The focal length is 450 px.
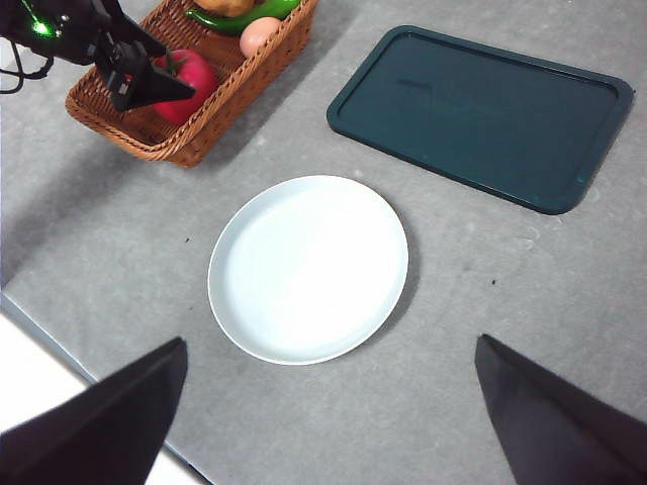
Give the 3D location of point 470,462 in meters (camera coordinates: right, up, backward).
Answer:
(0.098, -0.156, -0.323)

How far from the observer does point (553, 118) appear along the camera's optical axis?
0.431 metres

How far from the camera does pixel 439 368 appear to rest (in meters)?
0.357

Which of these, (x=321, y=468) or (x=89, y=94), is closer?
(x=321, y=468)

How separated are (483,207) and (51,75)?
0.633m

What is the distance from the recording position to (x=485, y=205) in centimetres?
41.1

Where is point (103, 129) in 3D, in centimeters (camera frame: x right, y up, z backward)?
(-23.9, 11.7, -48.1)

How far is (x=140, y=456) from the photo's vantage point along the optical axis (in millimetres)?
99

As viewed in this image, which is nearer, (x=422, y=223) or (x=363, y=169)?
(x=422, y=223)

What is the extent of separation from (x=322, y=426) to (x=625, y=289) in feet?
0.841

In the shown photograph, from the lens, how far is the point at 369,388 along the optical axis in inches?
14.24

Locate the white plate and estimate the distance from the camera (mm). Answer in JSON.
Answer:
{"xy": [308, 267], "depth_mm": 420}

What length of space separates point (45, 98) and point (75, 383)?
1.395 ft

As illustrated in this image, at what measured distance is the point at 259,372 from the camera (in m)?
0.388

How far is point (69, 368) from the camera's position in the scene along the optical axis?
43.7 centimetres

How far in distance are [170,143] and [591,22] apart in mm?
452

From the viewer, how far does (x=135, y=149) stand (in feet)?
1.497

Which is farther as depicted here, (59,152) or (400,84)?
(59,152)
